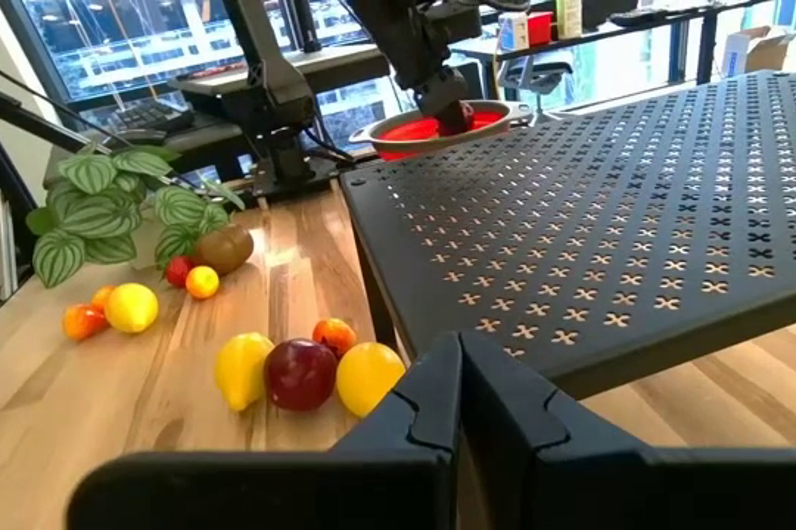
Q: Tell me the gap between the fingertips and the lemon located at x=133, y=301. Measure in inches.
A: 17.5
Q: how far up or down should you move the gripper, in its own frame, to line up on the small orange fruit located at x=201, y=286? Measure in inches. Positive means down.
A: 5.3
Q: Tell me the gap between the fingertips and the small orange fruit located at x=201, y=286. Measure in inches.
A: 17.7
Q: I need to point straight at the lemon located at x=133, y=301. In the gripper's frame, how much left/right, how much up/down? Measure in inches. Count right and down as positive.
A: [-11.2, 5.3]
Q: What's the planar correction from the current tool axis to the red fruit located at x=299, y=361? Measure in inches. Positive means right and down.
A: [-3.5, 4.2]
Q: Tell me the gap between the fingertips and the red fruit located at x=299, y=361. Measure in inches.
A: 8.6
